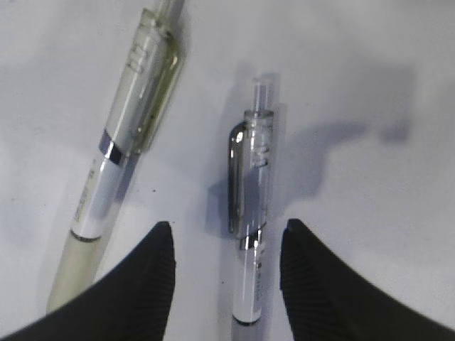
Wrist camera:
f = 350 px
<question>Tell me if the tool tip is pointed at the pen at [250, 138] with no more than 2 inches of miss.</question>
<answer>Yes</answer>
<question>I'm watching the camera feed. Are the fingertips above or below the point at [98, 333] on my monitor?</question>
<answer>Above</answer>
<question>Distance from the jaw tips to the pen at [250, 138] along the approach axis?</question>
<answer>Approximately 0.6 inches</answer>
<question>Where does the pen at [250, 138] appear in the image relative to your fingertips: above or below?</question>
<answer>Above</answer>
